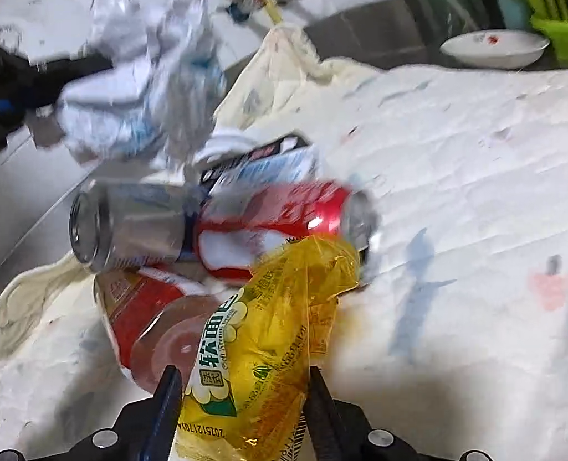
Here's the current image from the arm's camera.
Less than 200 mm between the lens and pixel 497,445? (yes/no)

yes

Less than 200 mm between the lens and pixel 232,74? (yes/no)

no

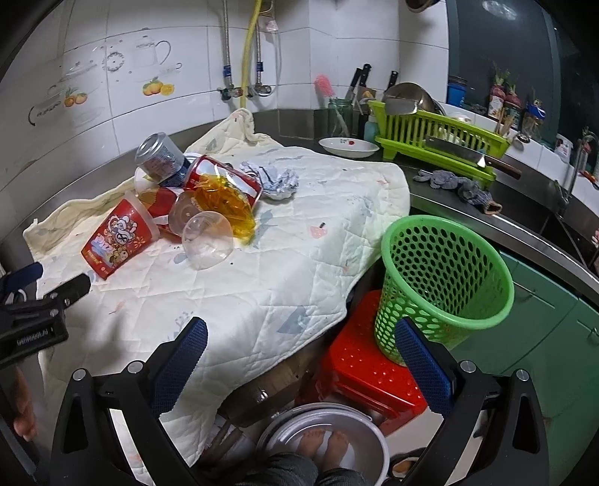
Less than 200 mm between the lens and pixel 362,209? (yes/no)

no

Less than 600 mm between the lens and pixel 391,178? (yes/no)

yes

